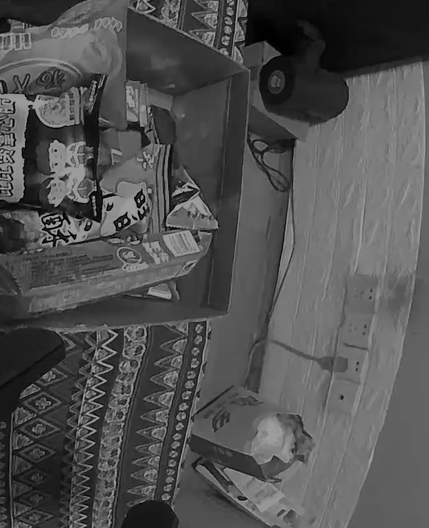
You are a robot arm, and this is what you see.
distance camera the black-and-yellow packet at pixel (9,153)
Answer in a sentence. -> I'd estimate 8 inches.
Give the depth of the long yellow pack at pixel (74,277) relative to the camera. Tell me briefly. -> 9 inches or so.
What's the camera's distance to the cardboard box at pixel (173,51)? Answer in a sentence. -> The camera is 12 inches from the cardboard box at pixel (173,51).
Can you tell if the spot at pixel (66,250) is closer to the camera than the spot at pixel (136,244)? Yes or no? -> Yes
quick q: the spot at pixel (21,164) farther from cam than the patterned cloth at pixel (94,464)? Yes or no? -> No
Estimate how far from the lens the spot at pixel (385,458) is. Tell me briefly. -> Depth: 32 inches.
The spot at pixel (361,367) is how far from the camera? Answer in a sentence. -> It's roughly 35 inches from the lens.
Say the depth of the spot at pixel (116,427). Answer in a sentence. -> I'd say 17 inches.
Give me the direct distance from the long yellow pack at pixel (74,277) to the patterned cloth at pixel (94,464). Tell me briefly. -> Around 12 inches, point to point.
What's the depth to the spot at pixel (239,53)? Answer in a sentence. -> That's 18 inches.
